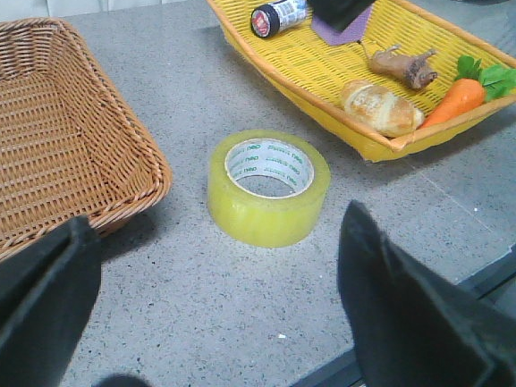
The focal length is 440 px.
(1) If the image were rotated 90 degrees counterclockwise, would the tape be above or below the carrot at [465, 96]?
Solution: below
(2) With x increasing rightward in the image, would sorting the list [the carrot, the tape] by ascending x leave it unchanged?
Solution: no
